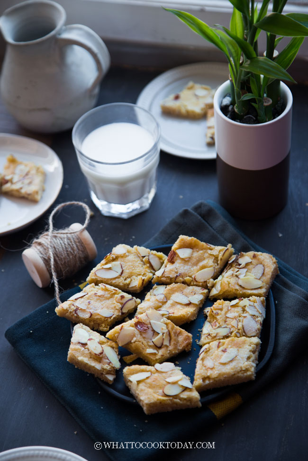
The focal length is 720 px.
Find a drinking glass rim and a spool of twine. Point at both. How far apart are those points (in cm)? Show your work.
Drinking glass rim: at (109, 105), depth ~ 71.0 cm
Spool of twine: at (59, 251), depth ~ 64.0 cm
Difference across the image ~ 14.9 cm
Depth difference = 71.0 - 64.0 = 7.0 cm
Total distance = sqrt(difference across the image**2 + depth difference**2) = sqrt(14.9**2 + 7.0**2) = 16.5 cm
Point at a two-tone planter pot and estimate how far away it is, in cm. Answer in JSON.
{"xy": [253, 160], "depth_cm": 63.0}
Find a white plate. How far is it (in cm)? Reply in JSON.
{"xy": [177, 126], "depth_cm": 75.9}
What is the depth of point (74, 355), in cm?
57.9
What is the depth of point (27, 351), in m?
0.604
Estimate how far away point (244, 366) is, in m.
0.562
